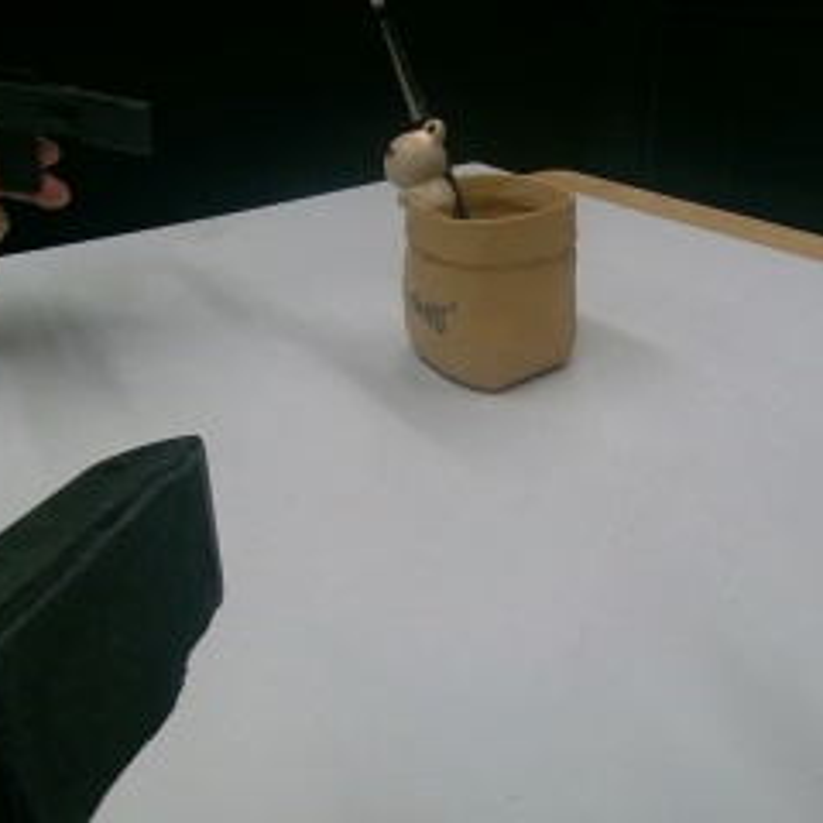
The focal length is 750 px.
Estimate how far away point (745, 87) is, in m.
1.454
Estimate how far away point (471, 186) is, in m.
0.352
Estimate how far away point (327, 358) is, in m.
0.367
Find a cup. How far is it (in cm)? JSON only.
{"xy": [492, 258], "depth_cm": 30.1}
